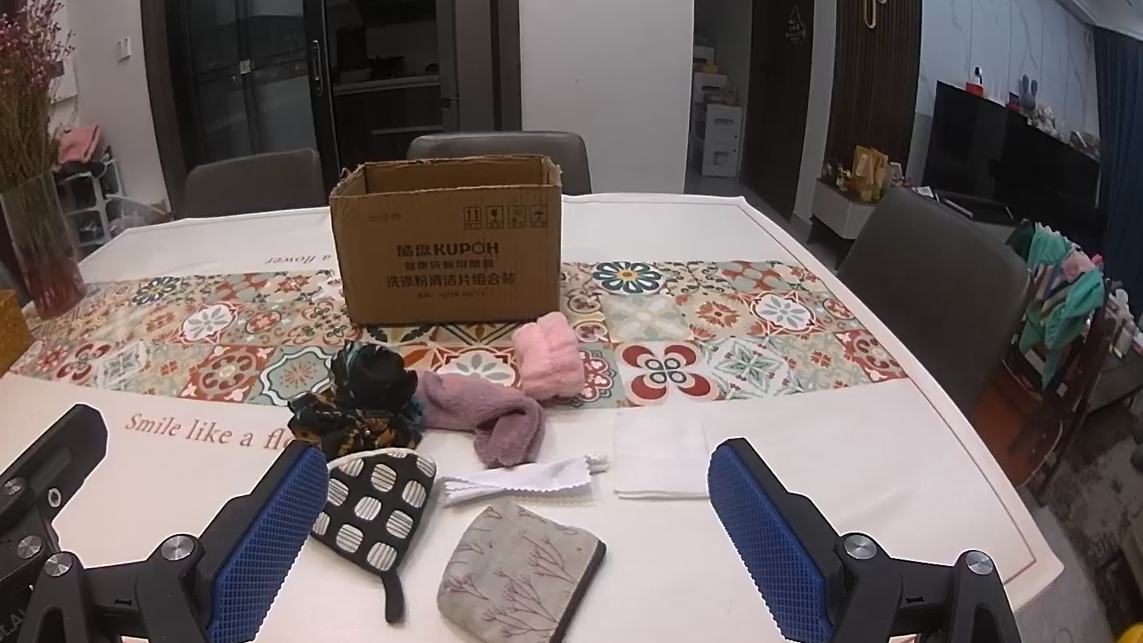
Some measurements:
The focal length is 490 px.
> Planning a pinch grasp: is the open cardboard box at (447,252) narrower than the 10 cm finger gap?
no
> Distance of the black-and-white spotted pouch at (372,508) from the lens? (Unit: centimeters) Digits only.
29.4
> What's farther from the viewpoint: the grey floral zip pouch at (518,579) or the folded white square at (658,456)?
folded white square
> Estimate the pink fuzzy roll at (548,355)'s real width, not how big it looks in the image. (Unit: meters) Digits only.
0.056
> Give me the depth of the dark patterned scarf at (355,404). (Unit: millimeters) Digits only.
366
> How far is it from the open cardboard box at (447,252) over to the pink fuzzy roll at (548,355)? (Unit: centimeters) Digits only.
15.7
